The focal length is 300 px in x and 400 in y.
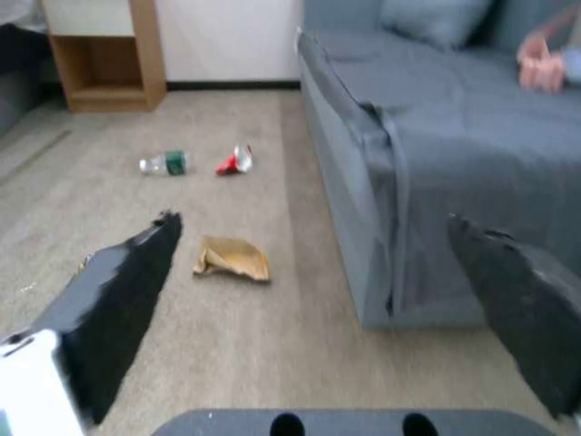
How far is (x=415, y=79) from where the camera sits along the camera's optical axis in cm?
62.6

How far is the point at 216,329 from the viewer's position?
0.592 metres

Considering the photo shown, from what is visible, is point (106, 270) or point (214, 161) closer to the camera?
point (106, 270)

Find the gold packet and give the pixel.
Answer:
[83, 261]

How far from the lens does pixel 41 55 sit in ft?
4.597

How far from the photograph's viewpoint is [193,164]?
110.8 cm

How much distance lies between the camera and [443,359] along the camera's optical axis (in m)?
0.551

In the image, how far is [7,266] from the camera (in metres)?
0.706

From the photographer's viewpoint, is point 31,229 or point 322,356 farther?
point 31,229

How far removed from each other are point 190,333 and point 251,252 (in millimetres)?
185

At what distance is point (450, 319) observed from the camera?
57.6 cm

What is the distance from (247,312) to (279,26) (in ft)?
4.762

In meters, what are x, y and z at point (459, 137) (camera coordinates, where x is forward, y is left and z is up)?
(0.413, -0.237, 0.086)

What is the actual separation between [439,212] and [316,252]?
15.28 inches

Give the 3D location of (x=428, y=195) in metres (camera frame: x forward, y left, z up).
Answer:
(0.402, -0.187, 0.024)

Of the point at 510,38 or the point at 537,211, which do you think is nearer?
the point at 537,211

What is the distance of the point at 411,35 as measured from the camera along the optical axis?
1.183 meters

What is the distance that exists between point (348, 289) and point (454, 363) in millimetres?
229
